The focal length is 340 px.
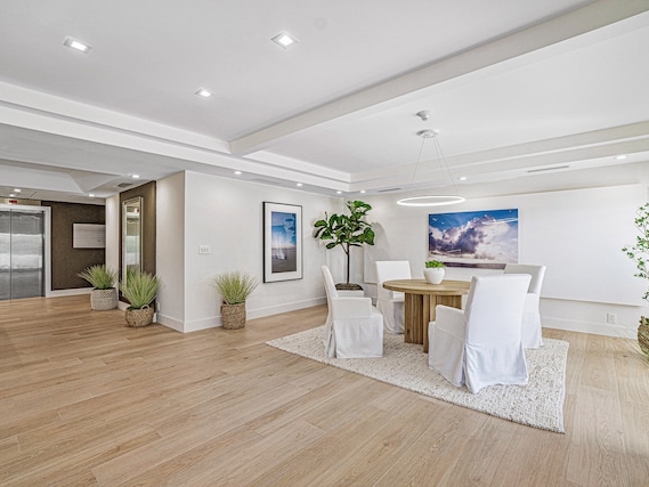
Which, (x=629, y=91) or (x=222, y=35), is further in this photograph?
(x=629, y=91)

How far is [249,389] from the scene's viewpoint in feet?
9.88

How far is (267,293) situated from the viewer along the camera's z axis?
20.2 ft

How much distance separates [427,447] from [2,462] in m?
2.58

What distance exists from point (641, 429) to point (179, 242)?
536cm

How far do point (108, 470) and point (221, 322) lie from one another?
11.1ft

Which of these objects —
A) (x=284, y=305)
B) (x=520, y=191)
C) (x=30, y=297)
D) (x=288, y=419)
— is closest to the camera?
(x=288, y=419)

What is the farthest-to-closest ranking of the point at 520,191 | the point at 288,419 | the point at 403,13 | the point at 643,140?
the point at 520,191
the point at 643,140
the point at 288,419
the point at 403,13

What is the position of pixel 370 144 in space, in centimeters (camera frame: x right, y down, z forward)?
(62, -134, 451)

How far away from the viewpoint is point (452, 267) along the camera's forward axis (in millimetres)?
6012

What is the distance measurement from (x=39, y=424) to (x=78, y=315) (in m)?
4.49

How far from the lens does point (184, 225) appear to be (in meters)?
5.00

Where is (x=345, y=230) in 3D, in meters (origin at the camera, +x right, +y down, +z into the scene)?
(0.42, -0.25, 6.73)

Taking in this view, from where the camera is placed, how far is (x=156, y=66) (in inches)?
102

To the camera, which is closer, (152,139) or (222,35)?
(222,35)

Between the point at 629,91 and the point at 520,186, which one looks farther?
the point at 520,186

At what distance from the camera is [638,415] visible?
2457mm

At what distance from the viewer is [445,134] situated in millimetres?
4037

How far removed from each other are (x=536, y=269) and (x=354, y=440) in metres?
3.41

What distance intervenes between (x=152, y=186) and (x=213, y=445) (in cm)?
484

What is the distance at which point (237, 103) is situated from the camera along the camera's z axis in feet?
10.5

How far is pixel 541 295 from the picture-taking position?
16.9ft

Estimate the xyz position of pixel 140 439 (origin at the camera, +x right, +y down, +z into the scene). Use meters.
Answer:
(-1.22, 1.31, 2.27)
